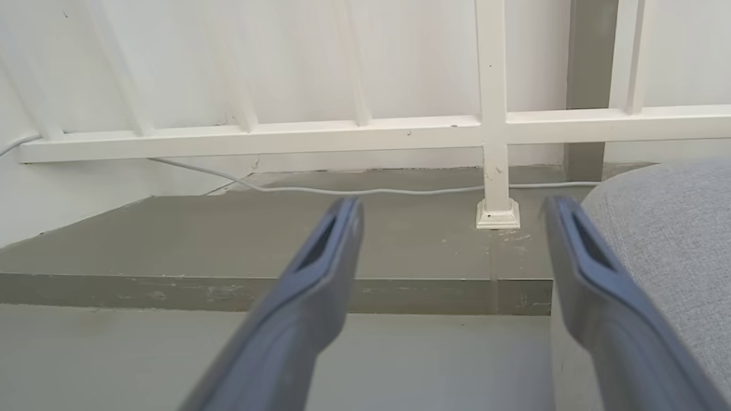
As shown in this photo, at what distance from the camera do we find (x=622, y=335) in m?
0.069

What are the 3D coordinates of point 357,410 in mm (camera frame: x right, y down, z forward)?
(-8, 260, 602)

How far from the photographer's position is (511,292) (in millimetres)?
637

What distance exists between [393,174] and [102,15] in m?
0.551

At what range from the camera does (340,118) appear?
3.220 ft

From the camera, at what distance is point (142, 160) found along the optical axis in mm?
1005

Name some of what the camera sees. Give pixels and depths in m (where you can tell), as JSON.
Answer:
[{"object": "thin cable", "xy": [325, 191]}, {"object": "white railing", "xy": [494, 128], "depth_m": 0.646}, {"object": "raised step", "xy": [214, 267], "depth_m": 0.788}]

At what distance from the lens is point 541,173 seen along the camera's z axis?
860 mm

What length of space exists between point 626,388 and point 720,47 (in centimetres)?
90.6

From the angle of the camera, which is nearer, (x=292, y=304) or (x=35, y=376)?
(x=292, y=304)

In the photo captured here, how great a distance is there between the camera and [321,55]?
3.011 ft

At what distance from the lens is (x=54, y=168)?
930 mm

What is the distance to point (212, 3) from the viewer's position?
0.656 m

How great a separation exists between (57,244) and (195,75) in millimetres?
409

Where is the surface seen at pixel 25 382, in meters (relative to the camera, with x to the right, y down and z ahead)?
(-0.508, 0.266, 0.765)

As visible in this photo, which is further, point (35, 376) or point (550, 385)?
point (35, 376)

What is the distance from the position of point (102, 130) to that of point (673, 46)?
1074mm

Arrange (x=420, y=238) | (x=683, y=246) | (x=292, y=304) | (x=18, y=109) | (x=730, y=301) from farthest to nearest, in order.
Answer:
1. (x=18, y=109)
2. (x=420, y=238)
3. (x=683, y=246)
4. (x=730, y=301)
5. (x=292, y=304)
